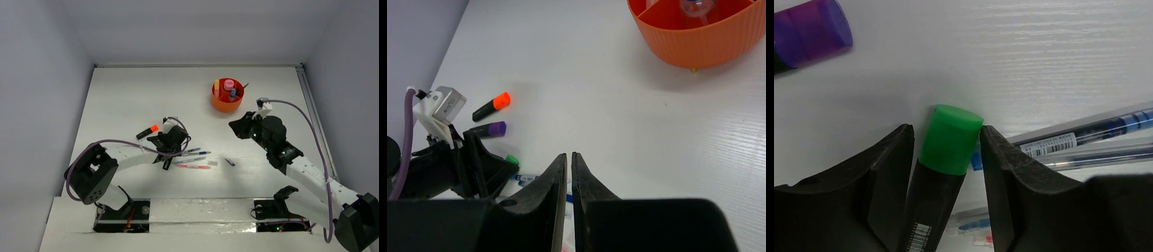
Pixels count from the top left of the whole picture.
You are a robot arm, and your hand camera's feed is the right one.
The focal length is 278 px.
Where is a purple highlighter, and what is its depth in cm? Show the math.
Pixel: (799, 39)
Opposite edges: (774, 13), (792, 69)
Size in the image = sqrt((792 - 774)^2 + (69 - 13)^2) = 59 px
Actual size ≈ 2.6 cm
Depth = focal length * actual size / size in the image = 278 * 2.6 / 59 = 12.3 cm
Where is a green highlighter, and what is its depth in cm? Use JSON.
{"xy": [948, 138], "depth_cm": 13.9}
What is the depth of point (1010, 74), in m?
0.146
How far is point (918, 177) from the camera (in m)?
0.146
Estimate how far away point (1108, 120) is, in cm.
14.9
